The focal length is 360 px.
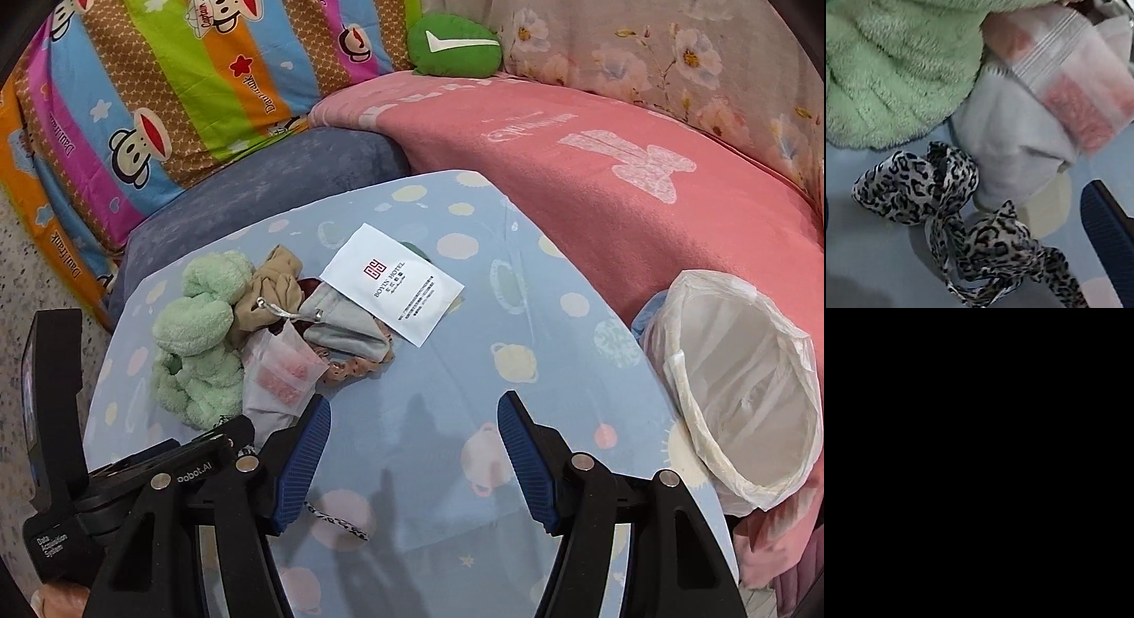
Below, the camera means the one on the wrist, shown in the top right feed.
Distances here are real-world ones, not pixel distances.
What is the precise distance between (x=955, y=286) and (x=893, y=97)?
8.2 cm

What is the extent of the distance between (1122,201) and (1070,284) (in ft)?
0.202

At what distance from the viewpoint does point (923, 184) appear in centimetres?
14.2

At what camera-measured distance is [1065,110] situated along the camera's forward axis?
14.8 cm

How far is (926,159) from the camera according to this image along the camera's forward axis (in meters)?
0.146

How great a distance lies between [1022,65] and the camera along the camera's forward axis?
0.147 meters

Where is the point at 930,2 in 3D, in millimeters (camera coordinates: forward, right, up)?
(105, -16, 47)

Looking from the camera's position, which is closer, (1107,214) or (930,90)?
(1107,214)

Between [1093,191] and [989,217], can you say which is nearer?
[1093,191]

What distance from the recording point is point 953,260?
13.9 cm

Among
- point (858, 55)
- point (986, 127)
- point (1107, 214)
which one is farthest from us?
point (986, 127)

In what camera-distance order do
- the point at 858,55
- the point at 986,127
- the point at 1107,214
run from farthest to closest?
the point at 986,127
the point at 858,55
the point at 1107,214

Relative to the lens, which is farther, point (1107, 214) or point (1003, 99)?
point (1003, 99)

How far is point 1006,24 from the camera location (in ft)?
0.492

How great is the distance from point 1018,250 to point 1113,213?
0.044 m

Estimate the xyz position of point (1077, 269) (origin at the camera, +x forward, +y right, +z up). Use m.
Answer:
(0.173, 0.050, -0.060)

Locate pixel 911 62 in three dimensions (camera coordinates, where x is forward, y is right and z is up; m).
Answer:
(0.137, -0.027, 0.036)

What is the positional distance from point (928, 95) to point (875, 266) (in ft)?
0.256

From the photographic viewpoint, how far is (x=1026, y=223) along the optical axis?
0.172m

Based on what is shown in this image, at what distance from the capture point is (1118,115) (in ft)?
0.492

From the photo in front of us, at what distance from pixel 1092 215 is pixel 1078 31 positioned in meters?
0.080

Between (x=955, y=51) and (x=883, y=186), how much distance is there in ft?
0.206

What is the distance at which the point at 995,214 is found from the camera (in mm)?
134
